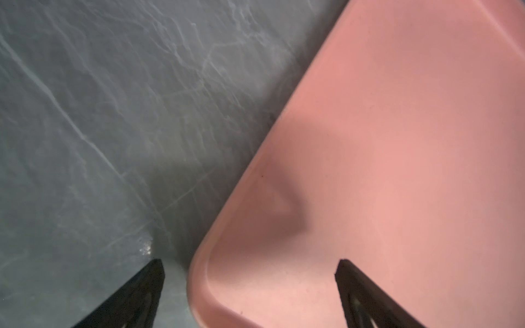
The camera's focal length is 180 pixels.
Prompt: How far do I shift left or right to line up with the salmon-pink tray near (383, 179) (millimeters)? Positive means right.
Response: 86

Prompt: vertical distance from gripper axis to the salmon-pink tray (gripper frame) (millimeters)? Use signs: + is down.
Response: -25

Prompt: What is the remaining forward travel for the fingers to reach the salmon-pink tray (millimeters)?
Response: 43

